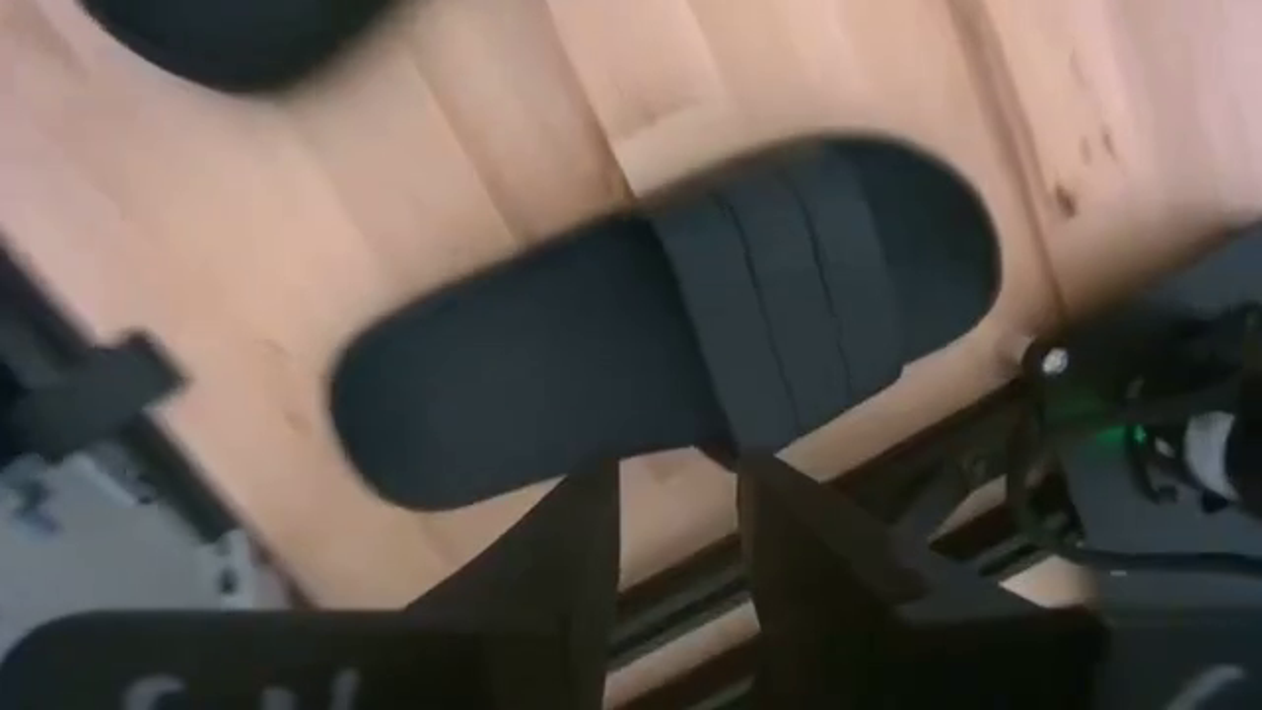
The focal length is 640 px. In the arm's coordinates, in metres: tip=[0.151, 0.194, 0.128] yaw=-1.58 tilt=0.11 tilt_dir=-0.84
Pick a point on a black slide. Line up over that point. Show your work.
Black slide: at (712, 318)
Going straight down, the gripper lands at: (626, 311)
Gap right in the picture ≈ 0.026 m
Gap up in the picture ≈ 0.002 m
Picture right, in the arm's axes = (cos(yaw), sin(yaw)) = (cos(-1.58), sin(-1.58)) = (-0.009, -1.000)
Picture up, in the arm's axes = (-sin(yaw), cos(yaw)) = (1.000, -0.009)
Move = gap right × picture right + gap up × picture up = 0.026 × (-0.009, -1.000) + 0.002 × (1.000, -0.009) = (0.002, -0.026) m
New position = tip + move = (0.151, 0.194) + (0.002, -0.026) = (0.153, 0.168) m
Length of the move = √(0.002² + (-0.026)²) = 0.026 m
Lined up already (within 0.02 m)? 0.026 ≥ 0.02, so no
